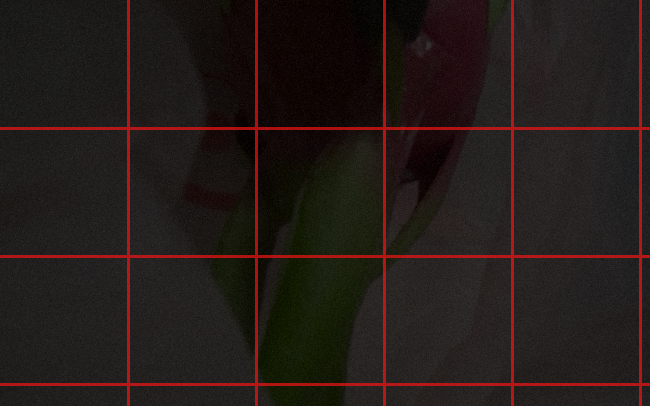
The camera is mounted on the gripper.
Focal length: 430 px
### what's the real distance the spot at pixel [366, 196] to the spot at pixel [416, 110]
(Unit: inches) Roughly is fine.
1 inch

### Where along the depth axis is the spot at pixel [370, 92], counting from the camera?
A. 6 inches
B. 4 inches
B

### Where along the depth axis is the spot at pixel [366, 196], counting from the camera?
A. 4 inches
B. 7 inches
A

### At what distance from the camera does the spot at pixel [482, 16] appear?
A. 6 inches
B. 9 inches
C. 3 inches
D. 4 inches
D

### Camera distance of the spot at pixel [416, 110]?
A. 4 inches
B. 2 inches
A

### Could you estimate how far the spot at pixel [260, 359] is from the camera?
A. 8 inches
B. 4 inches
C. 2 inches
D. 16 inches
B

